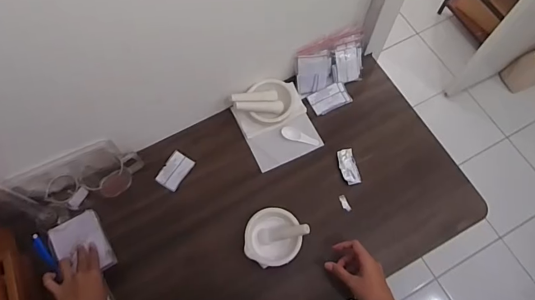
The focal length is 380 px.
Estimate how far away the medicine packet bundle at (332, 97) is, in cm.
83.9
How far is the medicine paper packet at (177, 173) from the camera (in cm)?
79.1
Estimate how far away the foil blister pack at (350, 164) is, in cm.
78.2
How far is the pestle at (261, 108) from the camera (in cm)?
78.6
